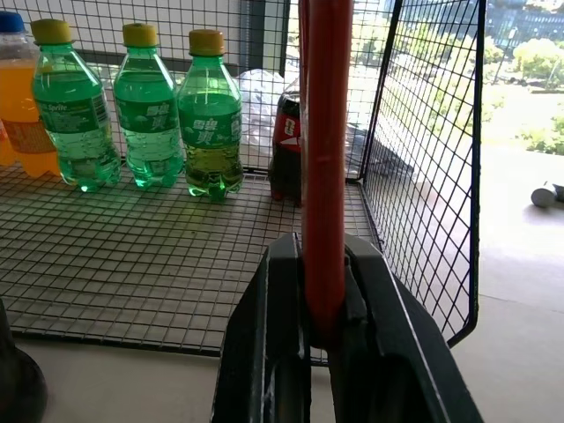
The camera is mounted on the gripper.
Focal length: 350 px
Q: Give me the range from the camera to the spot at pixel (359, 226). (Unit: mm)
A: 347 mm
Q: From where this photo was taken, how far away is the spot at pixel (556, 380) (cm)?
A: 21.9 cm
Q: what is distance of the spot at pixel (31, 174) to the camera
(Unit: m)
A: 0.378 m
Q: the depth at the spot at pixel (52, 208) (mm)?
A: 338 mm
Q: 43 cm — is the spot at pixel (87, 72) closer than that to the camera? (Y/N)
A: Y
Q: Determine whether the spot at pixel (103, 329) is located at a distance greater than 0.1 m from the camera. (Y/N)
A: Y
